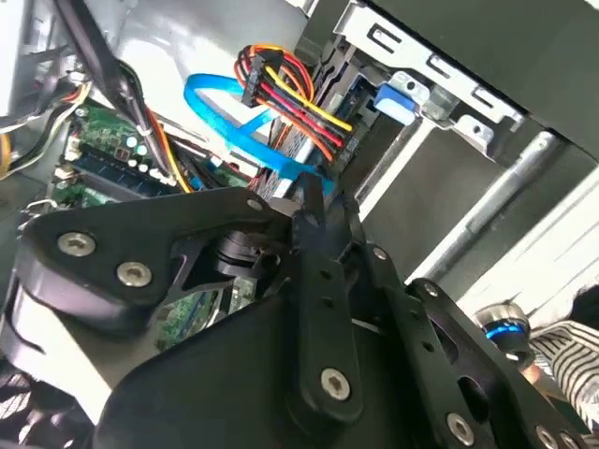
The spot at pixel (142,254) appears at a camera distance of 7.4 cm.
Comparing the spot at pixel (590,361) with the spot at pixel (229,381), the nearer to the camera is the spot at pixel (229,381).
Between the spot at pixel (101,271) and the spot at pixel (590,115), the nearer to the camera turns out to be the spot at pixel (101,271).
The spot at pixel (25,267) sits 6.5 cm from the camera.
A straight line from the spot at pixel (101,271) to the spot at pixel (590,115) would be 17.0 cm long.
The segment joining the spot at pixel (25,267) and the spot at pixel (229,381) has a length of 4.1 cm.
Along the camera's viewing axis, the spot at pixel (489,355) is 9.7 cm out.
